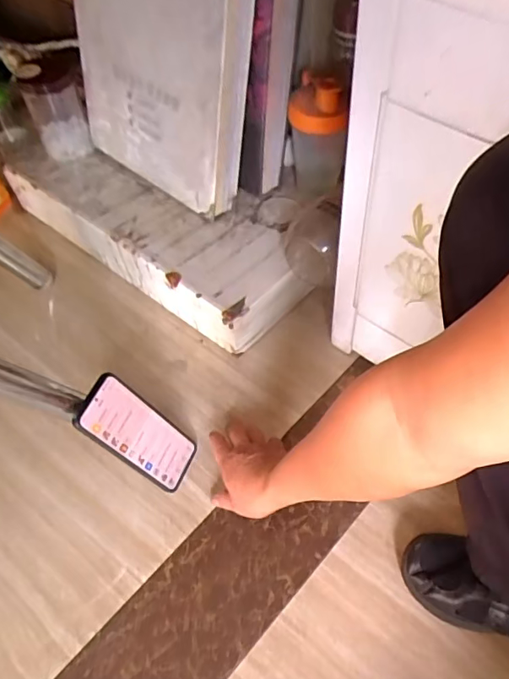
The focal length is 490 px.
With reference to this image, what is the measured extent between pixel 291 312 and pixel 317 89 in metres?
0.30

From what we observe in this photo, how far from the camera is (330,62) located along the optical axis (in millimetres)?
785

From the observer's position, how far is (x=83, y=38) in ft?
2.94

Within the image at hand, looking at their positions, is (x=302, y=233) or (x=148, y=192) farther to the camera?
(x=148, y=192)

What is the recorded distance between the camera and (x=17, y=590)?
58.3cm

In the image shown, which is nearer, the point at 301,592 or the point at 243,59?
the point at 301,592

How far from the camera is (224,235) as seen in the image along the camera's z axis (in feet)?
2.71

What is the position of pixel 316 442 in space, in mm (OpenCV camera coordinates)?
(52, 87, 397)

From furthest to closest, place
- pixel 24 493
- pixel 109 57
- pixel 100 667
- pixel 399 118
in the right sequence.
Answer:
pixel 109 57
pixel 24 493
pixel 100 667
pixel 399 118

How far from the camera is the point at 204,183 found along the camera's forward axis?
79.8 centimetres

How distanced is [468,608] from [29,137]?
3.407ft

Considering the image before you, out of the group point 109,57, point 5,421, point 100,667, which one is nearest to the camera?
point 100,667

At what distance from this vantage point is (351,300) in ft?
2.22

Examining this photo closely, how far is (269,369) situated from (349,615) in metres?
0.37

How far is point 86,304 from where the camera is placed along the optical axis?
34.70 inches

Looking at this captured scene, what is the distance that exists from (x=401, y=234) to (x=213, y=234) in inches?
14.39

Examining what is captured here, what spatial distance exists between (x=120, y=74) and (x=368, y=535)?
77.9 centimetres

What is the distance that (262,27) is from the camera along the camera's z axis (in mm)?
717

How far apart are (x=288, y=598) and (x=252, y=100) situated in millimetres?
676

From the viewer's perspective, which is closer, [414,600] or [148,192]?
[414,600]

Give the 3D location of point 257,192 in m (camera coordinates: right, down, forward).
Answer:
(0.009, -0.227, 0.882)

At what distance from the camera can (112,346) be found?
2.673ft

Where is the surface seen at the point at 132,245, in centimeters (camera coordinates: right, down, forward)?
(-17.9, -12.9, 81.0)
